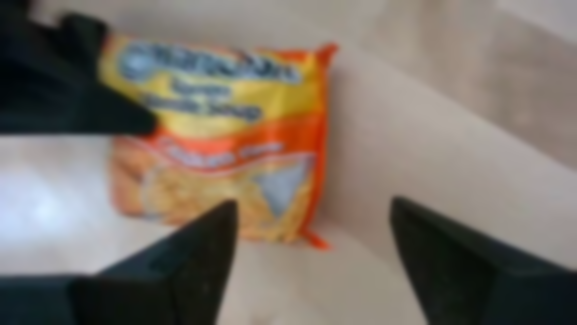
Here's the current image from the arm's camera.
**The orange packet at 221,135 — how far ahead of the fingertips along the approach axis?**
4.9 cm

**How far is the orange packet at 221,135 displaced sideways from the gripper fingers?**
4.4 cm left

